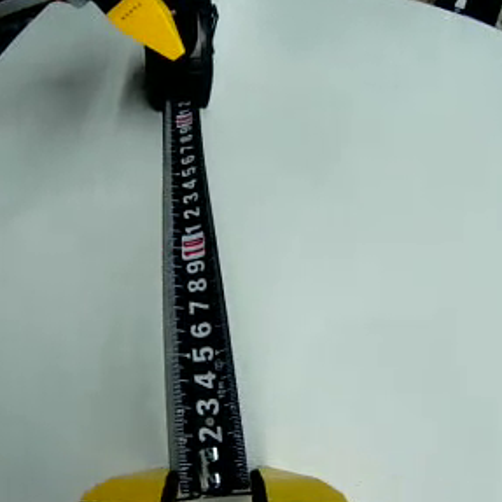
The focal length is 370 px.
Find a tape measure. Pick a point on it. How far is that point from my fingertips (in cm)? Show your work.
Where the fingertips would meet: pixel (212, 467), depth ≈ 12.5 cm
Tape measure: pixel (207, 427), depth ≈ 11.8 cm
Forward = object depth - fingertip depth = 11.8 - 12.5 = -0.7 cm
Right of the fingertips ≈ -0.2 cm
Down from the fingertips ≈ -1.9 cm
Straight-line distance = √(forward² + right² + down²) = √((-0.7)² + (-0.2)² + (-1.9)²) = 2.0 cm
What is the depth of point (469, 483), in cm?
11.6
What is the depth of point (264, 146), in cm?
20.9
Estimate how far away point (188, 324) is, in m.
0.140
